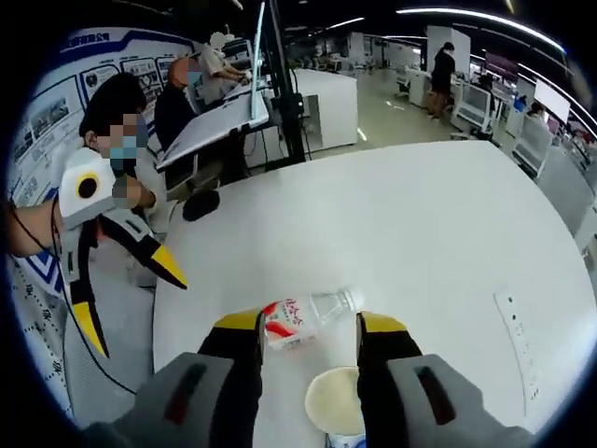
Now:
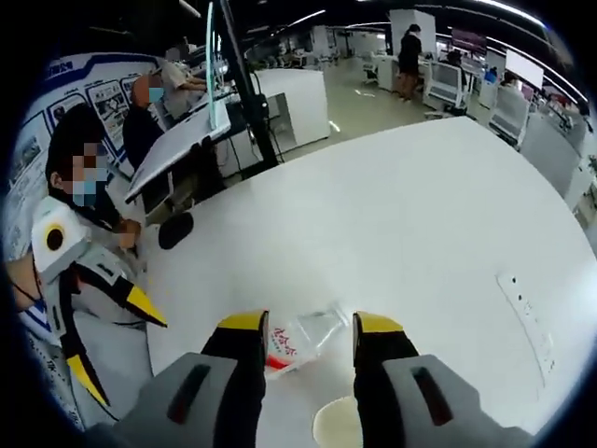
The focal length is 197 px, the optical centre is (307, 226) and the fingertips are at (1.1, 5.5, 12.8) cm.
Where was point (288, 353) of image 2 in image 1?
[295, 323]
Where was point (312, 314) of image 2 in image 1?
[321, 293]
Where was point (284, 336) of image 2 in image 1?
[295, 307]
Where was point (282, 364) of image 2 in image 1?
[288, 332]
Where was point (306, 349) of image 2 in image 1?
[312, 323]
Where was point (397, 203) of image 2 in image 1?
[412, 212]
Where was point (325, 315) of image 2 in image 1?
[333, 296]
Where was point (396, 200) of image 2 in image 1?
[412, 208]
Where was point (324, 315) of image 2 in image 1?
[332, 296]
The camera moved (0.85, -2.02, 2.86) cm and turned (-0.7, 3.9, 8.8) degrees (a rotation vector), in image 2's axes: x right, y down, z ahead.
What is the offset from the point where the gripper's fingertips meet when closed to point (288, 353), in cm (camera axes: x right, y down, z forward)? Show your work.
Match in image 1: (295, 323)
Lens distortion: too large to triangulate
Depth ≈ 15.9 cm
Right of the camera ≈ -1.8 cm
Down from the camera ≈ 12.0 cm
From the fingertips = (right, down, depth) - fingertips = (-1.8, 12.0, 15.9) - (1.1, 5.5, 12.8) = (-2.9, 6.5, 3.1) cm
Between the fingers? no
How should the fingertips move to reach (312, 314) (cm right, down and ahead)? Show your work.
Match in image 1: (321, 293)
Lens distortion: too large to triangulate
Depth ≈ 20.0 cm
Right of the camera ≈ 0.5 cm
Down from the camera ≈ 9.5 cm
From the fingertips = (right, down, depth) - fingertips = (0.5, 9.5, 20.0) - (1.1, 5.5, 12.8) = (-0.6, 4.0, 7.2) cm
Between the fingers? no
